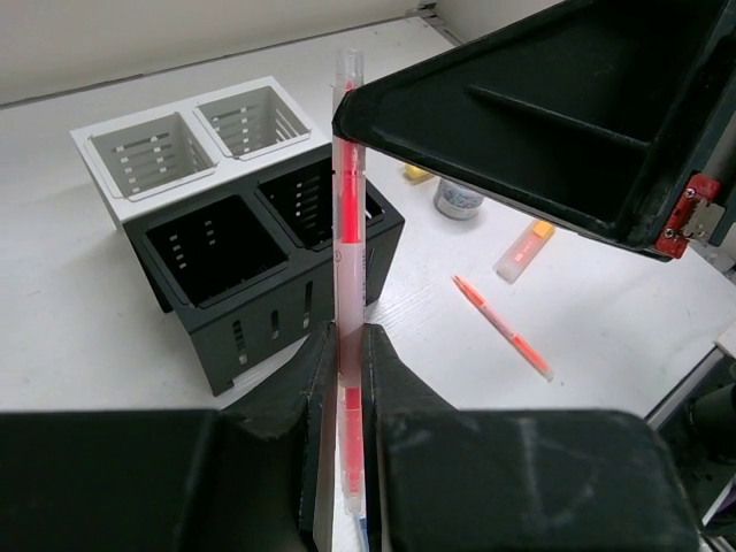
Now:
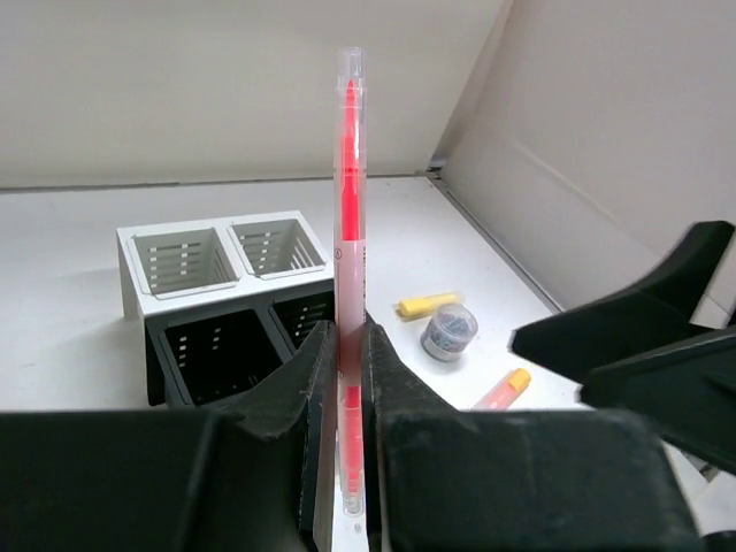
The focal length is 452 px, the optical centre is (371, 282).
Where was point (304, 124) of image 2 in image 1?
out of view
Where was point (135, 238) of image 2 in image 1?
[92, 139]
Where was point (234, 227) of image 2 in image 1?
[200, 107]
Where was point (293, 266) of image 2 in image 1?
[278, 140]
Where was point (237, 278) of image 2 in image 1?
[214, 164]
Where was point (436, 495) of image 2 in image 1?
on the gripper
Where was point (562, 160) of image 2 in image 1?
out of view
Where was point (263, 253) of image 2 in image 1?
[245, 133]
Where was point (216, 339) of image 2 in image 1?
[210, 233]
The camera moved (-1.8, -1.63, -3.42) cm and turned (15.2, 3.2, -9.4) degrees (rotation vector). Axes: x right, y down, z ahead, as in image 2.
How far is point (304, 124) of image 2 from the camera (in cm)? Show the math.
In image 1: out of view, so can't triangulate
Depth: about 73.8 cm
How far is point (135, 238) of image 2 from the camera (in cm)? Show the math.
In image 1: (92, 139)
Lens distortion: small
With the camera's turn undone = (92, 139) rotated by (-15.2, -3.2, 9.4) degrees = (91, 216)
Shift in x = 91 - 135 = -44 px
Pixels from centre = 91 - 371 = -280 px
Depth = (focal length * move right - pixels from centre * move ahead) / shift = (452 * (-1.8) - (-280) * (-3.42)) / (-44) = (-813.6 - 957.6) / (-44) = -1771.2 / (-44) = 40.3 cm
